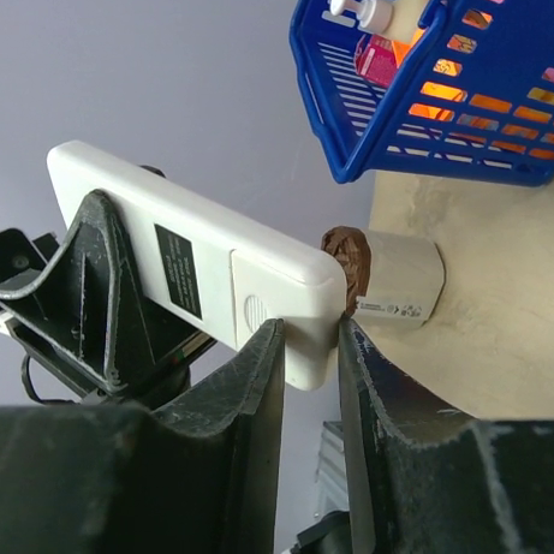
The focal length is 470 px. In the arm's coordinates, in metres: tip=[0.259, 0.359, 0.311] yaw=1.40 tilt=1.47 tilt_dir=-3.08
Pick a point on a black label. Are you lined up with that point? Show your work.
Black label: pixel (178, 260)
Where the gripper would land, going straight down: (312, 329)
Offset right in the image ≈ -0.018 m
Offset up in the image ≈ 0.024 m
Image right, in the arm's axes = (cos(yaw), sin(yaw)) = (cos(1.40), sin(1.40)) = (0.170, 0.985)
Image up, in the arm's axes = (-sin(yaw), cos(yaw)) = (-0.985, 0.170)
Move = offset right * image right + offset up * image up = -0.018 * (0.170, 0.985) + 0.024 * (-0.985, 0.170) = (-0.027, -0.014) m
New position = tip + move = (0.259, 0.359) + (-0.027, -0.014) = (0.232, 0.345) m
Distance to move = sqrt((-0.027)^2 + (-0.014)^2) = 0.030 m
Lined up (within 0.02 m)? 0.030 >= 0.02, so no
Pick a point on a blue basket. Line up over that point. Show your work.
Blue basket: pixel (543, 10)
Where the gripper would land, going straight down: (312, 329)
Offset right in the image ≈ 0.010 m
Offset up in the image ≈ 0.228 m
Image right, in the arm's axes = (cos(yaw), sin(yaw)) = (cos(1.40), sin(1.40)) = (0.170, 0.985)
Image up, in the arm's axes = (-sin(yaw), cos(yaw)) = (-0.985, 0.170)
Move = offset right * image right + offset up * image up = 0.010 * (0.170, 0.985) + 0.228 * (-0.985, 0.170) = (-0.223, 0.049) m
New position = tip + move = (0.259, 0.359) + (-0.223, 0.049) = (0.036, 0.408) m
Distance to move = sqrt((-0.223)^2 + 0.049^2) = 0.228 m
Lined up already (within 0.02 m)? 0.228 >= 0.02, so no
